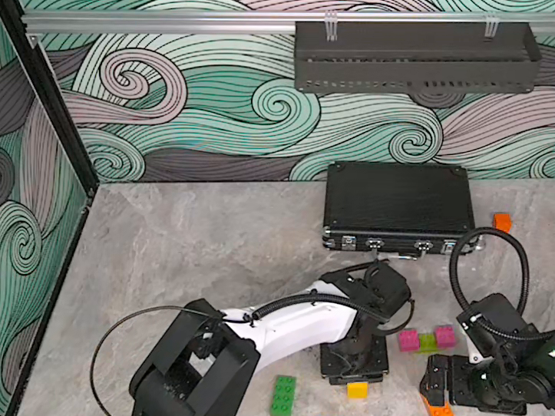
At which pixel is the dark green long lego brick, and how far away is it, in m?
(285, 392), 0.911 m
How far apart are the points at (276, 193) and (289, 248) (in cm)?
15.6
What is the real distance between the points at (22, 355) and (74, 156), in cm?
42.4
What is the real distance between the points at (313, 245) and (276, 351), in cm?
56.5
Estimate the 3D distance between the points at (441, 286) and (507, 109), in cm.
39.1
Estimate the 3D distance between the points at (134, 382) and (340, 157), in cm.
77.0
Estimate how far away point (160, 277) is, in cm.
108.1
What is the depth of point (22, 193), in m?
1.020
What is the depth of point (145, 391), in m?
0.534
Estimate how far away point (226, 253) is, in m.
1.118
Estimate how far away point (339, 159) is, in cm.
121.5
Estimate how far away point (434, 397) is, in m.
0.743
